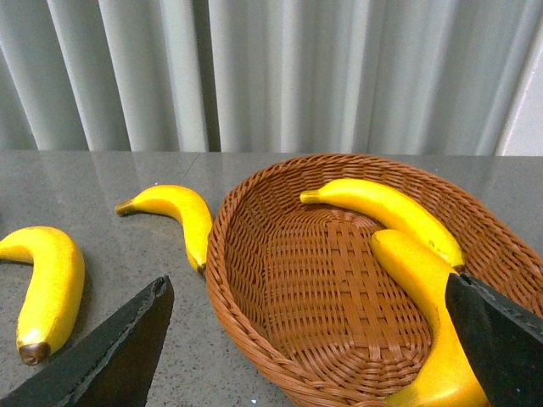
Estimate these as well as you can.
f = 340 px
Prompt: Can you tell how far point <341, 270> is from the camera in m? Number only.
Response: 0.330

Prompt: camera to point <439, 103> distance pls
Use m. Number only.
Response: 0.613

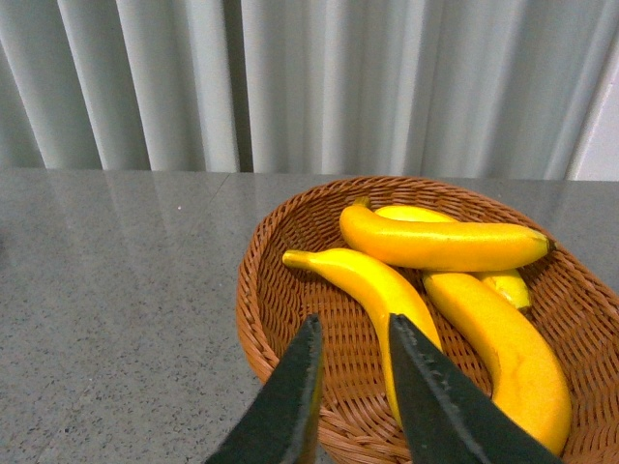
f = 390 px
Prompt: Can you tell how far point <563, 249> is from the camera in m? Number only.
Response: 0.315

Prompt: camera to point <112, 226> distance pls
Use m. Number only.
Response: 0.479

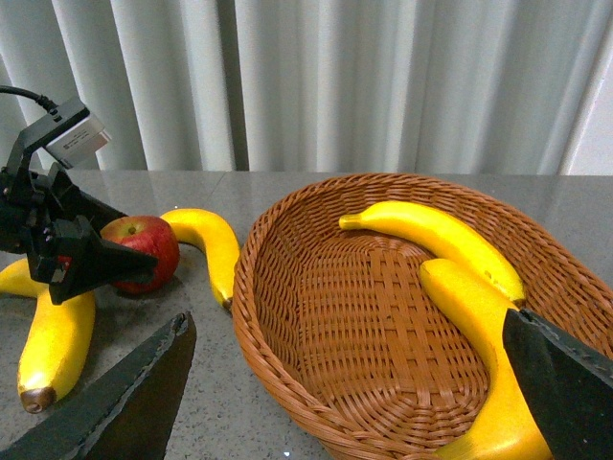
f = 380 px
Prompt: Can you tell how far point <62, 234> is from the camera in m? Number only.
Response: 0.257

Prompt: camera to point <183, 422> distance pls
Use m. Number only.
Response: 0.247

